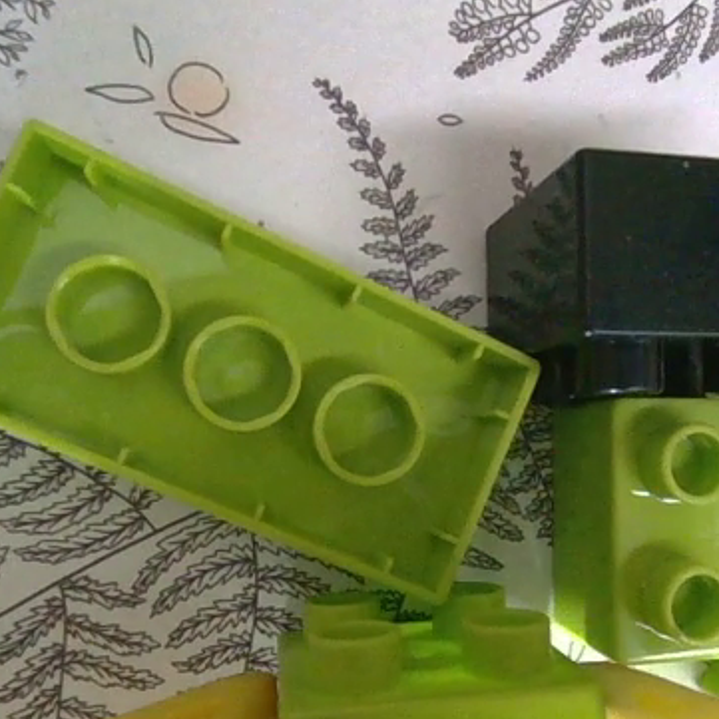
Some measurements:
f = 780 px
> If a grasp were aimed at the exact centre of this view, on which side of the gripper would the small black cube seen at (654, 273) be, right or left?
Right
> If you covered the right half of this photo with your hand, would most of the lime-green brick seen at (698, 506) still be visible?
No
